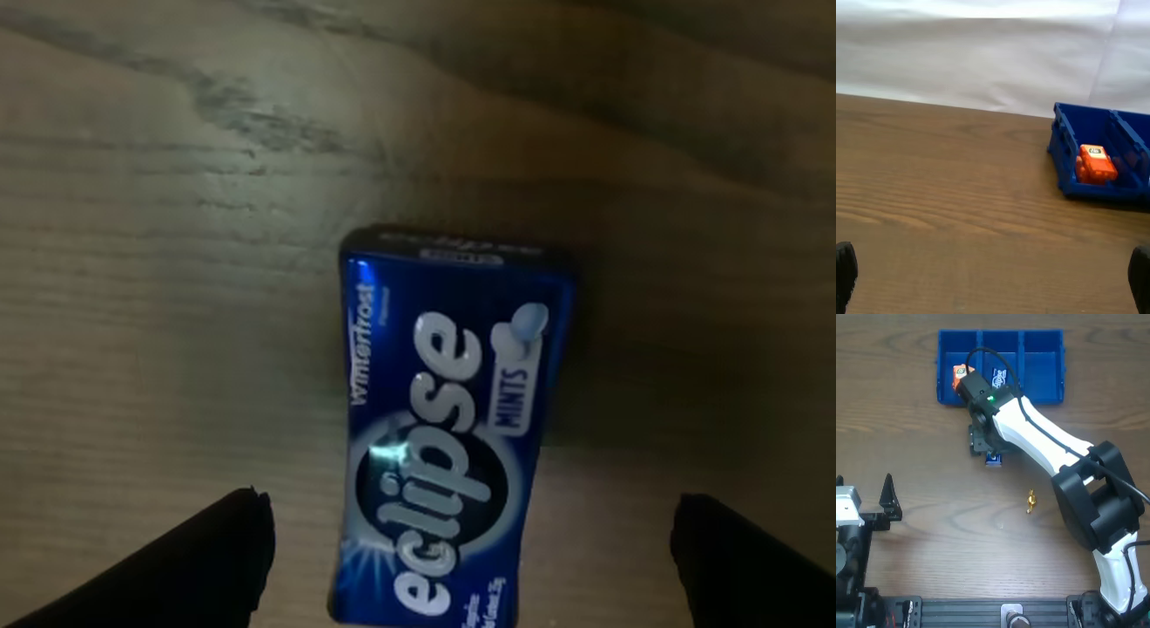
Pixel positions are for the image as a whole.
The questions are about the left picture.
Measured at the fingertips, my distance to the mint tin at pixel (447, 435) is 0.013 metres.
